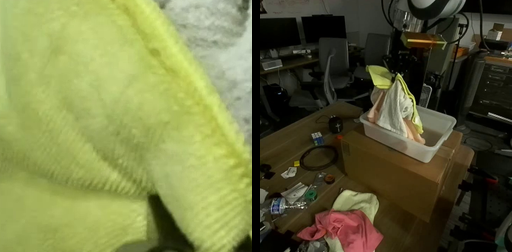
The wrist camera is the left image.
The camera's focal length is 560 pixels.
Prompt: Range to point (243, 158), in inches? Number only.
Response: 5.1

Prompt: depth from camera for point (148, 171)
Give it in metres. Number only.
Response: 0.138

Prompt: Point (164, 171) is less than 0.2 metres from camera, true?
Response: yes

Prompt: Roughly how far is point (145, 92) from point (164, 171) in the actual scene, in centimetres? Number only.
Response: 1.9

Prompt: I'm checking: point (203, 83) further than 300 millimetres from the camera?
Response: no

